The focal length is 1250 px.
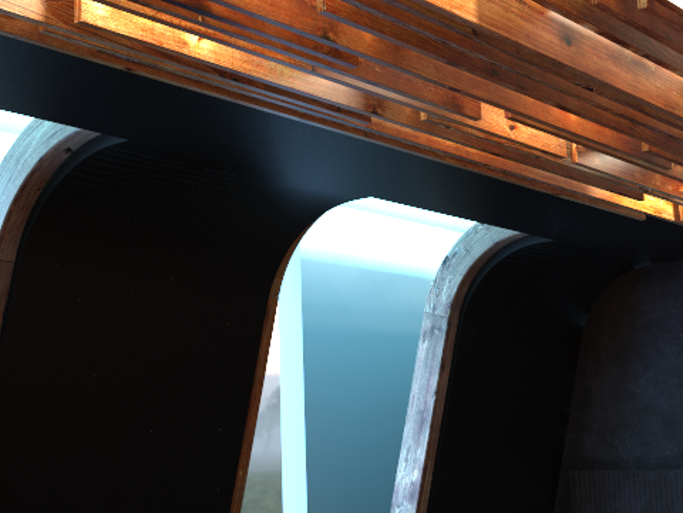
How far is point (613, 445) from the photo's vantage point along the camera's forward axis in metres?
8.58

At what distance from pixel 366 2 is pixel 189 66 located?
0.61m

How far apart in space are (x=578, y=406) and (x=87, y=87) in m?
5.60

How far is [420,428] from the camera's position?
24.7 feet

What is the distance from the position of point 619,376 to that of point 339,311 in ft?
6.28

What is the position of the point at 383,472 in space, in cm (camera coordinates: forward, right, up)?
(880, 28, -147)

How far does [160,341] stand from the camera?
5.65 metres

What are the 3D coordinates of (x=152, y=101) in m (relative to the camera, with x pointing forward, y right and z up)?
(4.15, -0.64, 0.52)

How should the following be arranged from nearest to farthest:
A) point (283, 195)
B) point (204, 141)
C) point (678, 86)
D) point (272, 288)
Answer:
point (678, 86) → point (204, 141) → point (283, 195) → point (272, 288)

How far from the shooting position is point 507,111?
407 cm

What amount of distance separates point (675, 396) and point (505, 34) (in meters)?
5.60

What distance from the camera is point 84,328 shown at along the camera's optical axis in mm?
5286

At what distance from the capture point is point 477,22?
3.12m

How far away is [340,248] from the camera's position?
28.6ft

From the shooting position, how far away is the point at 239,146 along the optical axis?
4.79 metres

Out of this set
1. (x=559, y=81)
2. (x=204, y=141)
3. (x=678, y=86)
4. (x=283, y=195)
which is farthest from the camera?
(x=283, y=195)

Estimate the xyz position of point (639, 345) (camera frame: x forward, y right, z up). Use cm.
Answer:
(853, 197, -58)

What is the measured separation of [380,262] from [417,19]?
594 centimetres

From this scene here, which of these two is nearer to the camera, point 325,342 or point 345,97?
point 345,97

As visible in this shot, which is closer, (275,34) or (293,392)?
(275,34)

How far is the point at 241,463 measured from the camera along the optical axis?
20.5ft

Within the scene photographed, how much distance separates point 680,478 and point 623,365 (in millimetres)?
793

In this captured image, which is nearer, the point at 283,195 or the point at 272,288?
the point at 283,195
